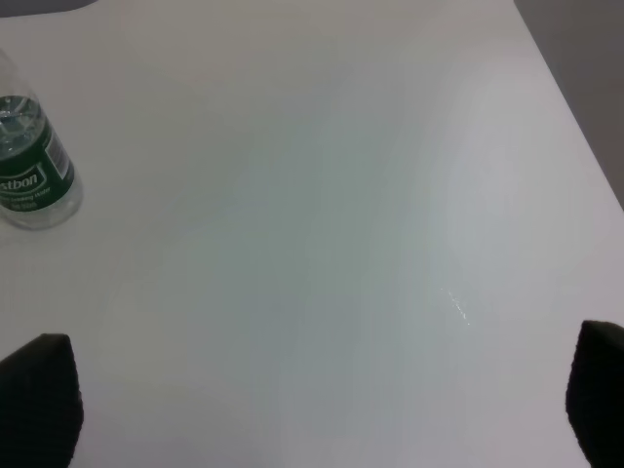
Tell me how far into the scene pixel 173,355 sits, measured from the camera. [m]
0.37 metres
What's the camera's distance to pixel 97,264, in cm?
41 centimetres
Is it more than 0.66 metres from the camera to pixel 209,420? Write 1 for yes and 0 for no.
0
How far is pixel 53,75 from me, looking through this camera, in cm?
52 centimetres
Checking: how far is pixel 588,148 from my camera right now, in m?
0.48 metres
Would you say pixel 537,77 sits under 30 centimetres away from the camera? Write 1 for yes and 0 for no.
0
